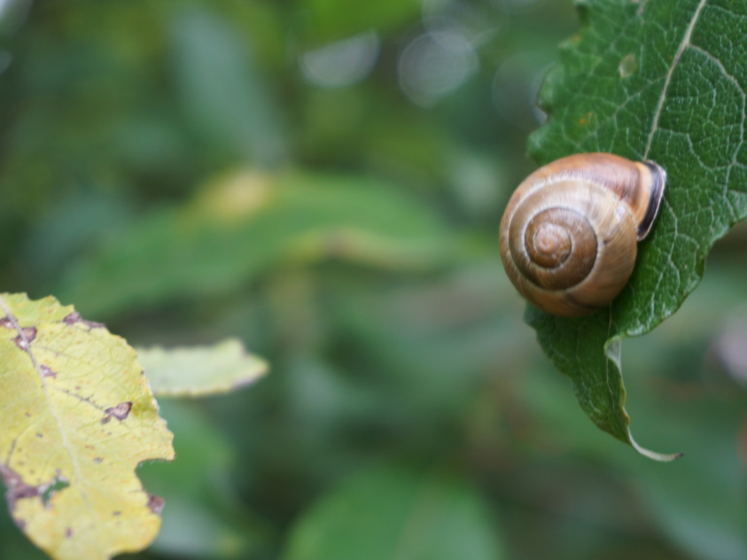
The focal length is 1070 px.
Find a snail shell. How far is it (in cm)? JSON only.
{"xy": [579, 230], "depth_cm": 12.8}
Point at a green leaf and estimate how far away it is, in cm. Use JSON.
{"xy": [258, 239], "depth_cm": 21.3}
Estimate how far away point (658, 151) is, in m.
0.114
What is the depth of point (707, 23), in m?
0.112
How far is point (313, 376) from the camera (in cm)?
26.6
